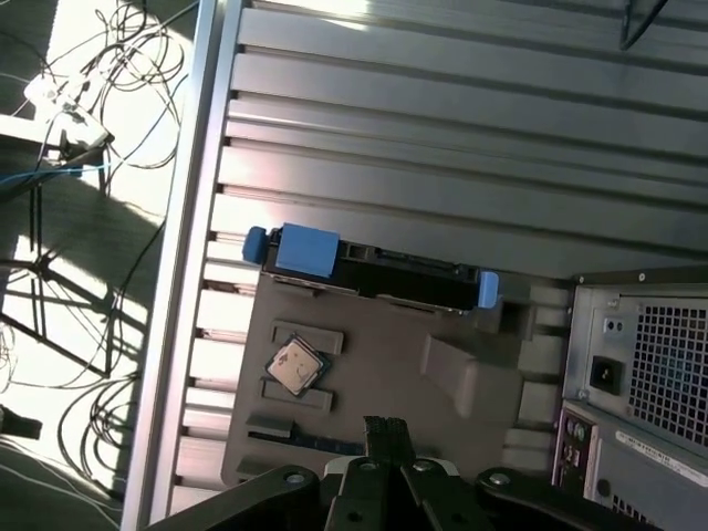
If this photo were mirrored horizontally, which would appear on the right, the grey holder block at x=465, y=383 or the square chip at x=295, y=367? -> the square chip
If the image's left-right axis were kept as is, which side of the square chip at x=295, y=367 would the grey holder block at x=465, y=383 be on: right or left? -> right
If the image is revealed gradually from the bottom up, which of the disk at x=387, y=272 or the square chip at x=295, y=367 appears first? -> the square chip
